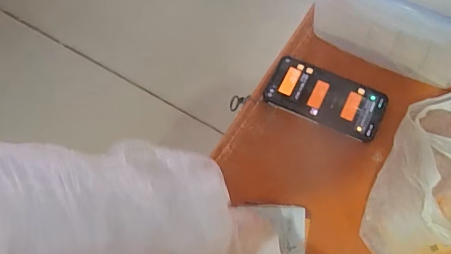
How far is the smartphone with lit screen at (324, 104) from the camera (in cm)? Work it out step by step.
Edges: (270, 76), (381, 121)
Actual size: about 16.4 cm
Size in pixels = sqrt((381 - 270)^2 + (121 - 76)^2) = 120 px
Focal length: about 410 px
Distance from the camera = focal length * actual size / size in pixels = 410 * 16.4 / 120 = 56.0 cm
